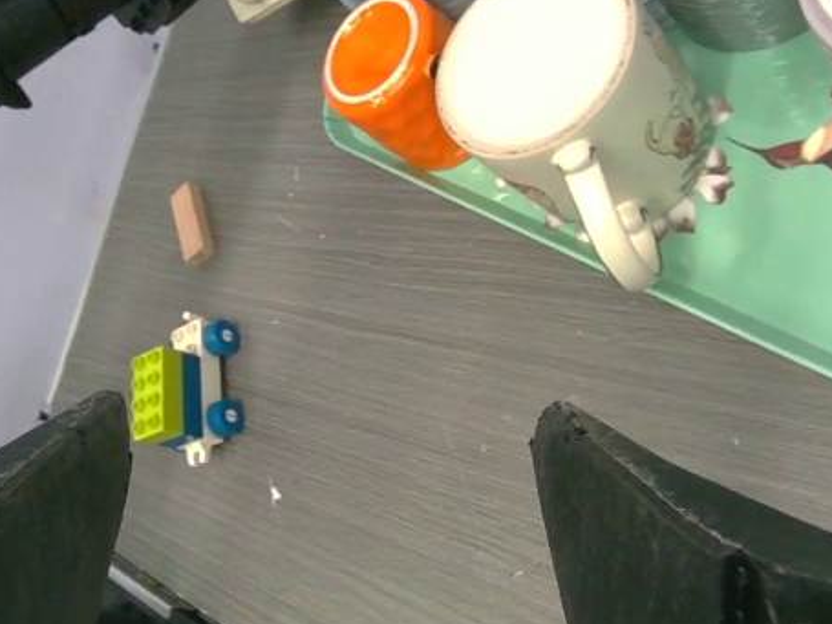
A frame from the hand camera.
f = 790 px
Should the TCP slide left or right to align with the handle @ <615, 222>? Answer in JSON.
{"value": "right"}

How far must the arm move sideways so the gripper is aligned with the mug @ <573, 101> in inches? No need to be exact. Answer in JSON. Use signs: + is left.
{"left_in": -4}

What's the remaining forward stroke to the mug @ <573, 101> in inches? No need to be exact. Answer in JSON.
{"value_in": 8}

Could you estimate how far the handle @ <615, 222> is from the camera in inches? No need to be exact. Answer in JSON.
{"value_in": 13}

